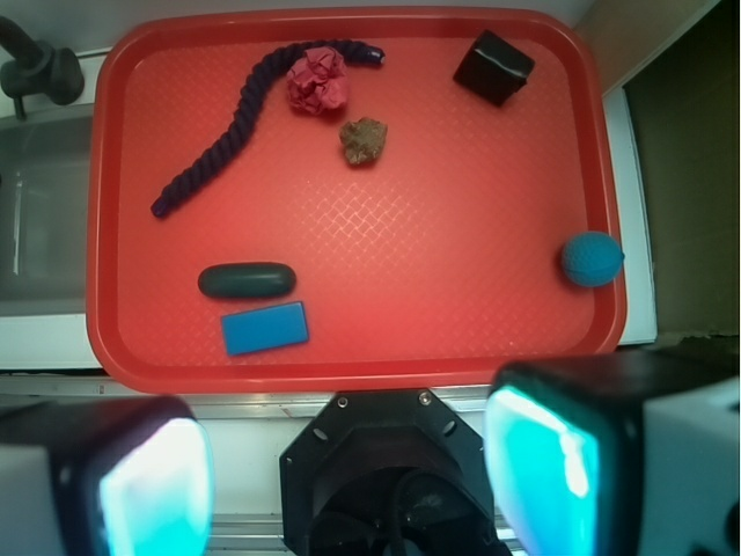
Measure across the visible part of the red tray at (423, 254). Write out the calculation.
Physical size ≈ 40.8 cm
Opposite edges: (90, 205), (614, 192)
Apparent size = √((614 - 90)² + (205 - 192)²) = 524 px
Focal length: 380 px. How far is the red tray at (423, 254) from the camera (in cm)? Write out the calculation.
Depth = focal length · physical size / apparent size = 380 · 40.8 / 524 = 29.6 cm
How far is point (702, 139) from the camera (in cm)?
24.8
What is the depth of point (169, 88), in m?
0.306
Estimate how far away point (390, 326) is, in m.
0.294
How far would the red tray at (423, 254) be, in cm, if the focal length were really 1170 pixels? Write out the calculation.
Depth = focal length · physical size / apparent size = 1170 · 40.8 / 524 = 91.1 cm
